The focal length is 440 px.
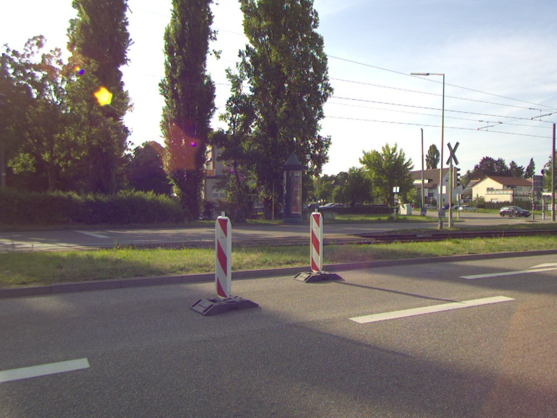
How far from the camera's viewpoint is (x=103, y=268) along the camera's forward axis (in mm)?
7467

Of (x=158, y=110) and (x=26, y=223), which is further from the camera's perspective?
(x=158, y=110)

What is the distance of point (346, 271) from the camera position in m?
8.50

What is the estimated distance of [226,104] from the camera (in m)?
38.7

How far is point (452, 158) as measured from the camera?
24536 millimetres

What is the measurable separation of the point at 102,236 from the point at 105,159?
2556cm

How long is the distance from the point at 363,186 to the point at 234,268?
179 feet

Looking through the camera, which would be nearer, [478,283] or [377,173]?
[478,283]

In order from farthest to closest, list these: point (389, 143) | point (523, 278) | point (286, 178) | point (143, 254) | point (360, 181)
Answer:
point (389, 143) → point (360, 181) → point (286, 178) → point (143, 254) → point (523, 278)

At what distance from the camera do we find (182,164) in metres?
42.6

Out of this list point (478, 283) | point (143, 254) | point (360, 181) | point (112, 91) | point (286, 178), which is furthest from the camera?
point (360, 181)

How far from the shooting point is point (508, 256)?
10949mm

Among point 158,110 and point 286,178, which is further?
point 158,110

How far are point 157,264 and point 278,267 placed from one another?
2263 mm

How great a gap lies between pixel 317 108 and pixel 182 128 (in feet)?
42.5

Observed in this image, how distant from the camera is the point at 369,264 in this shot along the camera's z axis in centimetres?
943

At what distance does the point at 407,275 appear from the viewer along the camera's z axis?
26.9ft

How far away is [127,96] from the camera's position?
28.3 meters

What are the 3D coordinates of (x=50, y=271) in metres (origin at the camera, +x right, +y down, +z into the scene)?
(-3.73, 0.97, 7.17)

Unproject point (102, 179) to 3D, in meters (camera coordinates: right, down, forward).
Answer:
(-16.42, -2.65, 40.59)

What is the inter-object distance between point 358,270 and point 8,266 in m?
6.34

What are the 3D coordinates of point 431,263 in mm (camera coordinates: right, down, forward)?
(3347, 1141, 9612)

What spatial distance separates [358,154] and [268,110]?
2544 centimetres
